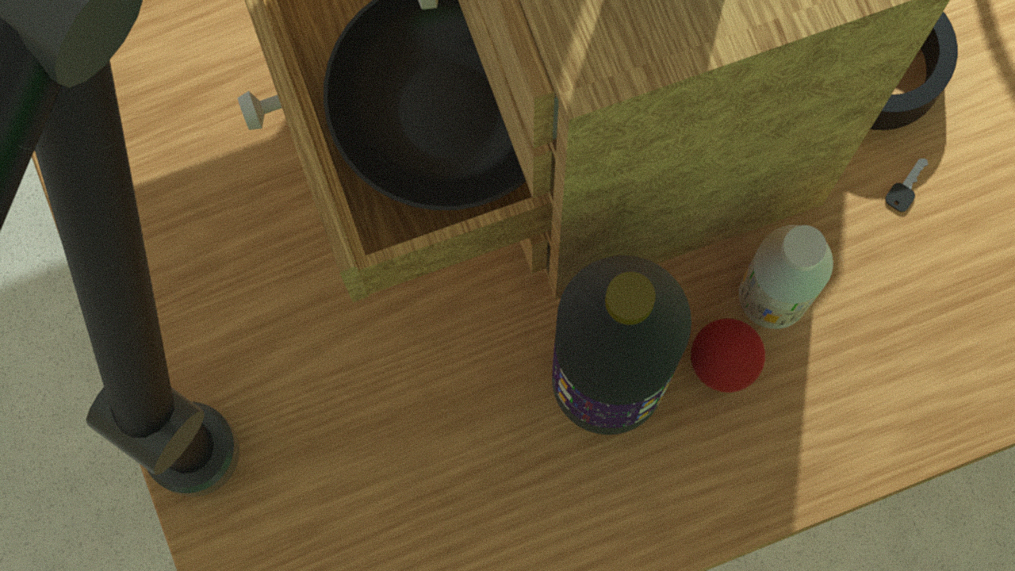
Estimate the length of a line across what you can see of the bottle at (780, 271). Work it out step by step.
Actual size ≈ 5.3 cm
Opposite edges: (755, 255), (816, 296)
Size in the image = √((816 - 755)² + (296 - 255)²) = 73 px
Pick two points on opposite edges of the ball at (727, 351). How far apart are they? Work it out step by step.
Actual size ≈ 5.5 cm
Opposite edges: (727, 319), (727, 392)
Size in the image = 392 - 319 = 73 px
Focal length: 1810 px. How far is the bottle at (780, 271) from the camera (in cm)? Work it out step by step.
Distance from the camera = focal length · actual size / size in the image = 1810 · 5.3 / 73 = 131.4 cm
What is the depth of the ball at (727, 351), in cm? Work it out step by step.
Distance from the camera = focal length · actual size / size in the image = 1810 · 5.5 / 73 = 136.4 cm
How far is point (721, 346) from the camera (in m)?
1.355
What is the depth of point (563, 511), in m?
1.385
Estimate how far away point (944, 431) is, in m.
1.395
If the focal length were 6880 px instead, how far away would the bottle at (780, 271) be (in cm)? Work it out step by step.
Distance from the camera = focal length · actual size / size in the image = 6880 · 5.3 / 73 = 499.5 cm
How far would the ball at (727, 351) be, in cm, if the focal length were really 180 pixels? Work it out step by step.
Distance from the camera = focal length · actual size / size in the image = 180 · 5.5 / 73 = 13.6 cm
